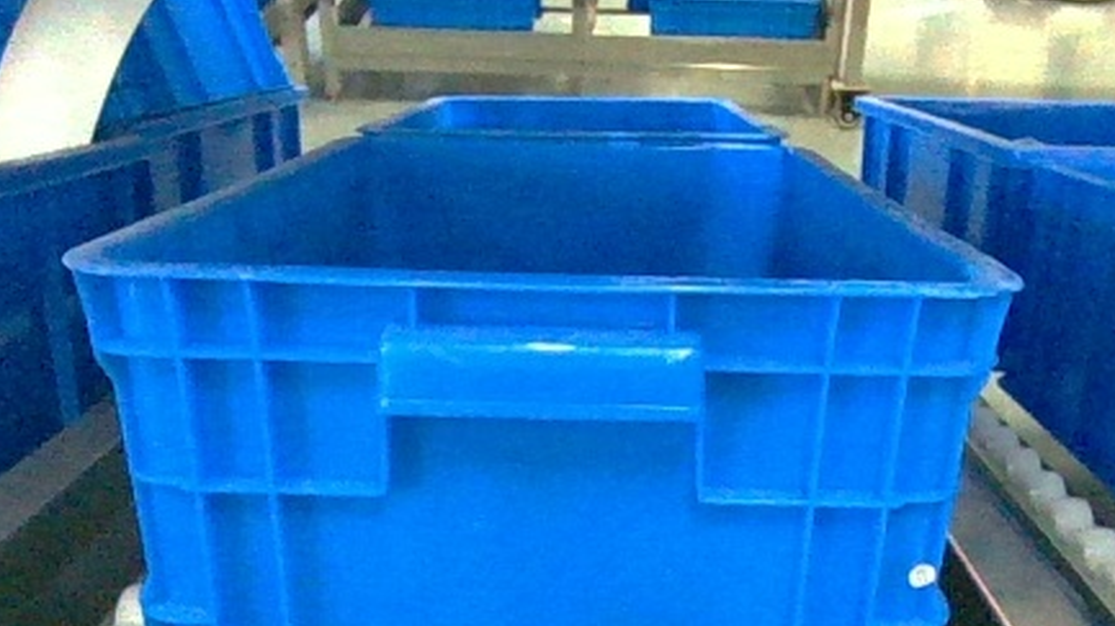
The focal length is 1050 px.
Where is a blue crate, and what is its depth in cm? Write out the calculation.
Location: (498, 408)
Endpoints: (120, 406), (967, 419)
Span in the image = sqrt((967 - 120)^2 + (419 - 406)^2) = 847 px
Physical span ≈ 28.5 cm
Depth = focal length * physical span / span in the image = 1050 * 28.5 / 847 = 35.3 cm
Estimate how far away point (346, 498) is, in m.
0.358
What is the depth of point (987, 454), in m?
0.662
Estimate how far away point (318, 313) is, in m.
0.328
